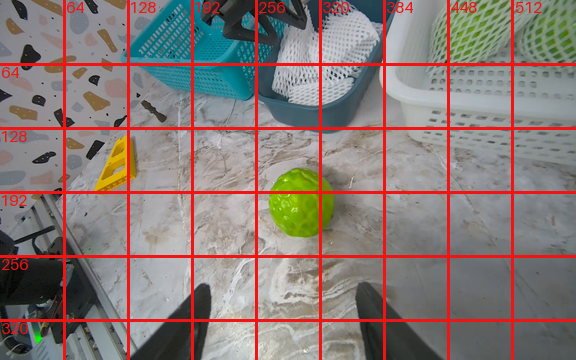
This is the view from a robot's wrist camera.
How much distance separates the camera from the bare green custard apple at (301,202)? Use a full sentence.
The bare green custard apple at (301,202) appears at a camera distance of 0.201 metres.

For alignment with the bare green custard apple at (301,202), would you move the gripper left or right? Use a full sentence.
With the gripper as reference, the bare green custard apple at (301,202) sits to the right.

